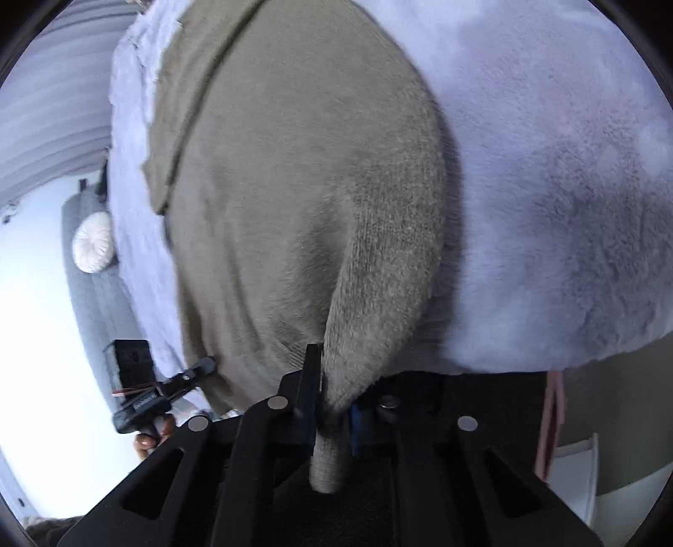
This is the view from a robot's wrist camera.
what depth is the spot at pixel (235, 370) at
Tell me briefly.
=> Close to 27.7 cm.
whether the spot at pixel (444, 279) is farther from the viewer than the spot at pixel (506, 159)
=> yes
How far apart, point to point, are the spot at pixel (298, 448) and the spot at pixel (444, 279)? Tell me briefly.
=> 8.2 cm or so.
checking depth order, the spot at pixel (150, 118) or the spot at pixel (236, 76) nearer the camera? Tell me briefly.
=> The nearer one is the spot at pixel (236, 76).
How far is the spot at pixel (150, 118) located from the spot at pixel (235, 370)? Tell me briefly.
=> Best guess: 50.3 cm.
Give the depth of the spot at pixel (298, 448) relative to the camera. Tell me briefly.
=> I'd estimate 6.7 cm.
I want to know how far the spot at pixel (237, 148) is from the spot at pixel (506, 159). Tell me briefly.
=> It's about 18.0 cm.
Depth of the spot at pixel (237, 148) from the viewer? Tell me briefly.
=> Around 17.0 cm.
